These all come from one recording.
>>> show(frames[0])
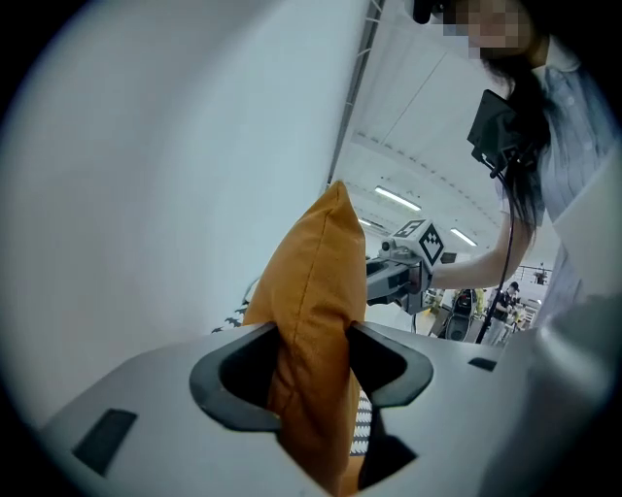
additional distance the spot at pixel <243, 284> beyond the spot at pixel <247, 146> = 25.4 centimeters.
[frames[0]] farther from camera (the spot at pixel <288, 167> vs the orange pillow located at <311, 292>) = The spot at pixel <288, 167>.
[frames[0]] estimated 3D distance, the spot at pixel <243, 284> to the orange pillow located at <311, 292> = 47.8 centimeters.
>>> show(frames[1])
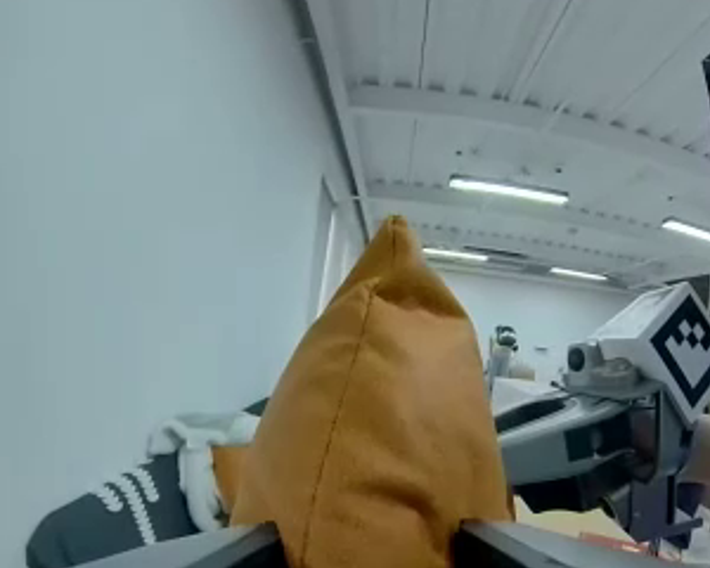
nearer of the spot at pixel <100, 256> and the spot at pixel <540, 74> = The spot at pixel <100, 256>.
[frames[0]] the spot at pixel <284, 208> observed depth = 71.3 centimeters.
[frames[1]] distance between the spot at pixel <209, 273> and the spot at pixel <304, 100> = 153.6 centimeters.
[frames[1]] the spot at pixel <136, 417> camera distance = 85.7 centimeters.
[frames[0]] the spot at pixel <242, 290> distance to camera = 50.0 centimeters.
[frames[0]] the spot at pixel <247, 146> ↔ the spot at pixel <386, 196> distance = 424.4 centimeters.
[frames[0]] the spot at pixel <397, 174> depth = 253.3 centimeters.
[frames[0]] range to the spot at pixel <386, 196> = 365.4 centimeters.
